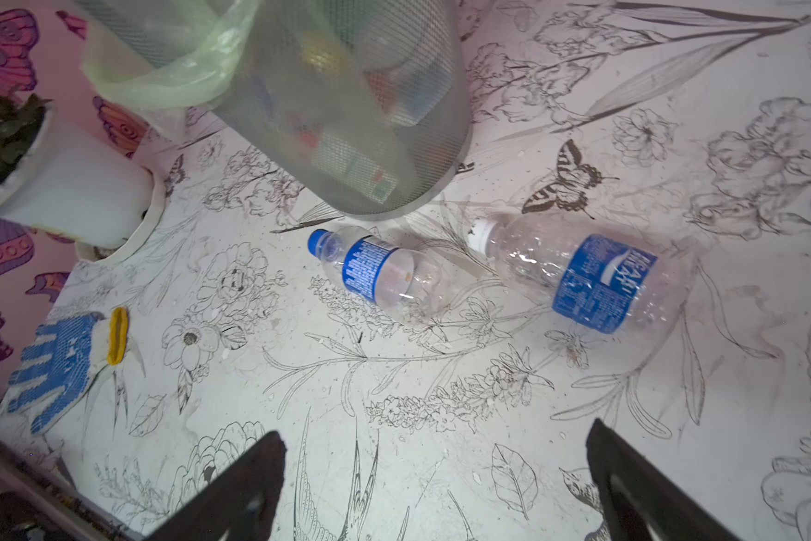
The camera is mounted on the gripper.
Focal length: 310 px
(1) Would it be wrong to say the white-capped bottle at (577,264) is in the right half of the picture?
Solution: No.
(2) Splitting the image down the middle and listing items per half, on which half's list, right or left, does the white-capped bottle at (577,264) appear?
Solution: Right.
